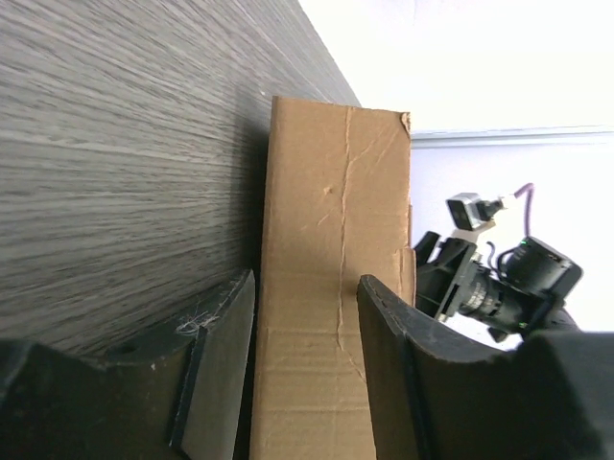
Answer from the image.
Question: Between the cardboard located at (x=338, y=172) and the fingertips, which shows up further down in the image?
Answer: The fingertips.

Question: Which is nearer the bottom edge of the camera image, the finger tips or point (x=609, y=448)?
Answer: Point (x=609, y=448).

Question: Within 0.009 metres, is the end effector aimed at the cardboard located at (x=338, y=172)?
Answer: No.

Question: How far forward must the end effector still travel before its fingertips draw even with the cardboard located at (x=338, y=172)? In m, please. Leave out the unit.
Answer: 0.042

